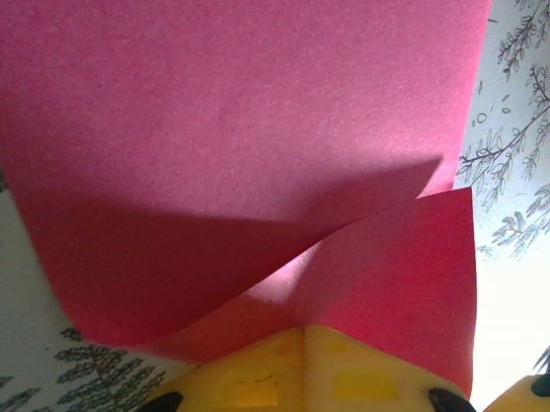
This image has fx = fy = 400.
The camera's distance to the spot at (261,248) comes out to 75 mm.
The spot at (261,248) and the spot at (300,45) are 37 mm apart.
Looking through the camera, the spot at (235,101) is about 62 mm away.
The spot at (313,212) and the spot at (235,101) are 29 mm apart.
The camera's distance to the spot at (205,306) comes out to 72 mm.
